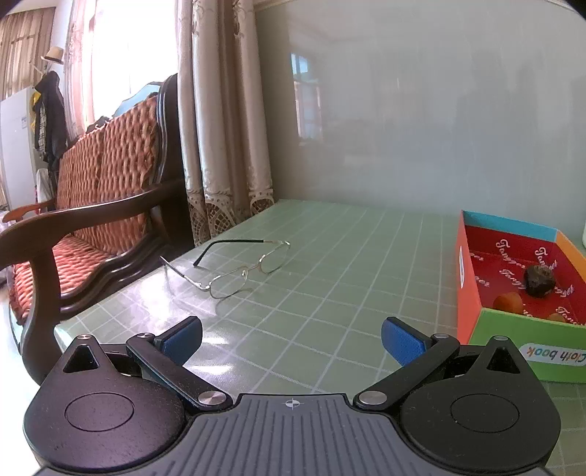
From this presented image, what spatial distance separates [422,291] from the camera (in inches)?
10.58

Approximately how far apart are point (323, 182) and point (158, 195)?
0.418 m

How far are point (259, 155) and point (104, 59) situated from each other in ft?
4.770

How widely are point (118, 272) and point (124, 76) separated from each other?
1.070m

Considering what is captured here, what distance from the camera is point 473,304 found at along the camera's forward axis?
6.32 inches

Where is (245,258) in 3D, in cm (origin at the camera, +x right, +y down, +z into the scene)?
(-6.3, 0.6, 36.3)

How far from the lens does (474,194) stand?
1.521 ft

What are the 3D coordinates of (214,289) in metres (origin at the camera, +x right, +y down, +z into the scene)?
(-0.088, 0.040, 0.299)

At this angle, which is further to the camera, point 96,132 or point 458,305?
point 96,132

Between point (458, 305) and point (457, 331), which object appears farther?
point (458, 305)

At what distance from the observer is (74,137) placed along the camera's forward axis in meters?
1.214

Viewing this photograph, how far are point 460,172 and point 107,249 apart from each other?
1159mm

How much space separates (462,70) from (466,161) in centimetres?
19.2

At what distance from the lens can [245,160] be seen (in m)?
0.631

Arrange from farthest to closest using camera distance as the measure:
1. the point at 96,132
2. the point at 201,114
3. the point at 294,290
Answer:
the point at 96,132 > the point at 201,114 > the point at 294,290

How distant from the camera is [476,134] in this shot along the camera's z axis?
1.360ft

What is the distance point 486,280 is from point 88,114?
2.021 metres

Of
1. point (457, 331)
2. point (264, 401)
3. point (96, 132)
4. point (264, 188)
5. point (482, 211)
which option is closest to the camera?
point (264, 401)

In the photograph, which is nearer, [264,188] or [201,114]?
[201,114]

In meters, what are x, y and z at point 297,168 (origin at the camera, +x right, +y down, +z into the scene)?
(0.011, -0.208, 0.652)

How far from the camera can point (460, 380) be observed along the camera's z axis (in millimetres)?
62

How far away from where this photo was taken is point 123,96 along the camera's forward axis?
100.6 centimetres

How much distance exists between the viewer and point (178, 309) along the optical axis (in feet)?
0.872
